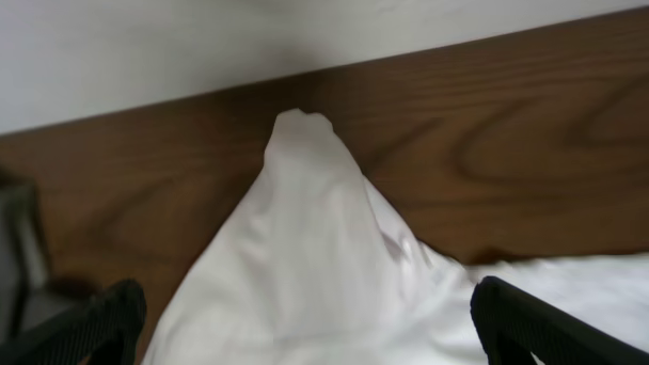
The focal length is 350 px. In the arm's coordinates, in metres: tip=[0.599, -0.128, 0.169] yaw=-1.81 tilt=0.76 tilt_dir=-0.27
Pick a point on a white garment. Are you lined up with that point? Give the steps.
White garment: pixel (315, 288)
Where the gripper would land if it went straight down: (302, 287)
Gap right in the picture ≈ 0.010 m
Gap up in the picture ≈ -0.001 m
Picture right, in the arm's axes = (cos(yaw), sin(yaw)) = (cos(-1.81), sin(-1.81)) = (-0.237, -0.972)
Picture up, in the arm's axes = (-sin(yaw), cos(yaw)) = (0.972, -0.237)
Move = gap right · picture right + gap up · picture up = 0.010 · (-0.237, -0.972) + (-0.001) · (0.972, -0.237) = (-0.003, -0.009) m
New position = tip + move = (0.599, -0.128) + (-0.003, -0.009) = (0.596, -0.137) m
Length of the move = √((-0.003)² + (-0.009)²) = 0.009 m
Lined up (within 0.02 m)? 0.009 < 0.02, so yes
